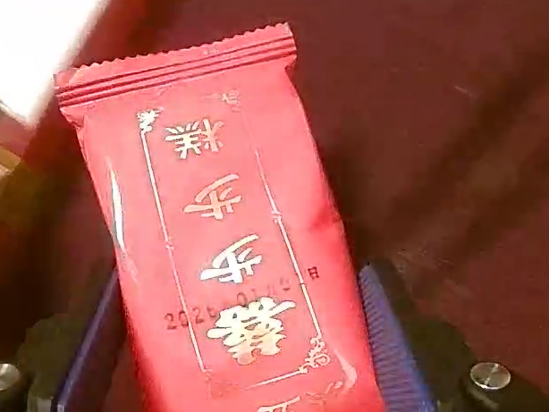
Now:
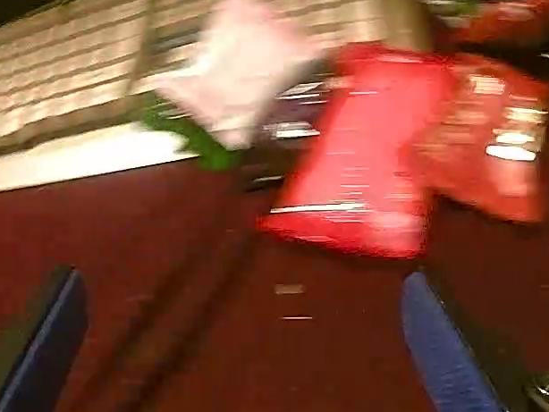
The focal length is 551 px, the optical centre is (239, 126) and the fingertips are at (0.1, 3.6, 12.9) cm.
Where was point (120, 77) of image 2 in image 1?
out of view
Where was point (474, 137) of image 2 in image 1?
out of view
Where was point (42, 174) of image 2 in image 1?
out of view
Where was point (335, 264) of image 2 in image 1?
out of view
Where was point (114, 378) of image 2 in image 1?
[444, 197]
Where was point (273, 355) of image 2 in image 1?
out of view
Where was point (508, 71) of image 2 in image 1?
out of view
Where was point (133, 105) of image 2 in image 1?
out of view
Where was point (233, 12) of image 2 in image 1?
out of view
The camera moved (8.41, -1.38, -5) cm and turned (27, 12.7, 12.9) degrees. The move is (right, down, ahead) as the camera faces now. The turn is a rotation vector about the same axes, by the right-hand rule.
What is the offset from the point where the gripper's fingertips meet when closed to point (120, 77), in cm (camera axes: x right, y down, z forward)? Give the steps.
Same point in image 1: out of view, so can't triangulate
Depth by eye ≈ 31.6 cm
Right of the camera ≈ -7.0 cm
Down from the camera ≈ -2.9 cm
Offset = (right, down, depth) - fingertips = (-7.0, -2.9, 31.6) - (0.1, 3.6, 12.9) = (-7.1, -6.5, 18.7) cm
Between the fingers? no
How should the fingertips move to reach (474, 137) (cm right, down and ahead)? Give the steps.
Same point in image 1: out of view, so can't triangulate
Depth by eye ≈ 18.9 cm
Right of the camera ≈ 8.6 cm
Down from the camera ≈ 0.4 cm
Offset = (right, down, depth) - fingertips = (8.6, 0.4, 18.9) - (0.1, 3.6, 12.9) = (8.5, -3.2, 6.0) cm
Between the fingers? no
